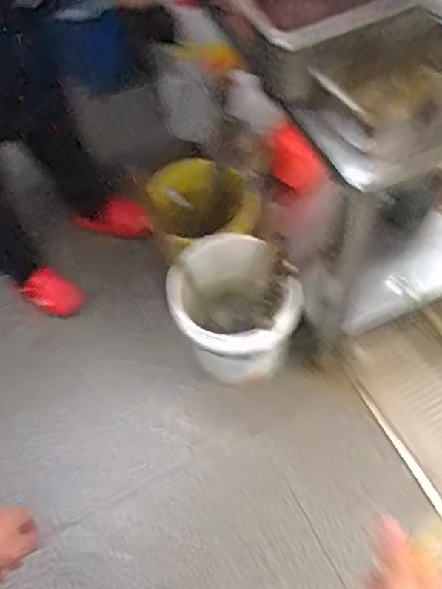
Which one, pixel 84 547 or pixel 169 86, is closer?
pixel 84 547

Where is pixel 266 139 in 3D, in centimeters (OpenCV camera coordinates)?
(12.1, -40.8, 153.8)

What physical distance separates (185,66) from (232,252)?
1.998 feet

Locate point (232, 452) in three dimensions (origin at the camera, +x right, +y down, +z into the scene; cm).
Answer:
(3.0, 39.9, 146.3)

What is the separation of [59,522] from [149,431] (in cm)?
29.2

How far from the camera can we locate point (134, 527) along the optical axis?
4.567 ft

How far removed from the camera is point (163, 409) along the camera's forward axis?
148.9 cm

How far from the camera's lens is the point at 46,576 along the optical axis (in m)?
1.317

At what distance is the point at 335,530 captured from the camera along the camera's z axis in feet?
4.581

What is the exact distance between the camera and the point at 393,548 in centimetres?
134.6

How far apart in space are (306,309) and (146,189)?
0.582 m

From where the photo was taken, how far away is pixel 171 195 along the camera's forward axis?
1661mm

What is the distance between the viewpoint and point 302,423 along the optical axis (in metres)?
1.474

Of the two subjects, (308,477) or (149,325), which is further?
(149,325)

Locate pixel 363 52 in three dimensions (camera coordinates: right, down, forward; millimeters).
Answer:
(223, -377, 912)

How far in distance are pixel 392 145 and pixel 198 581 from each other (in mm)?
1052

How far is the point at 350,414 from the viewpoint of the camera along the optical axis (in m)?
1.464

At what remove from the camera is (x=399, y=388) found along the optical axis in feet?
4.806

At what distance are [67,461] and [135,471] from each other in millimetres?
178

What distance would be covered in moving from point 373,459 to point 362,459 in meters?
0.028

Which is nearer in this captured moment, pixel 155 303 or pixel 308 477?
pixel 308 477
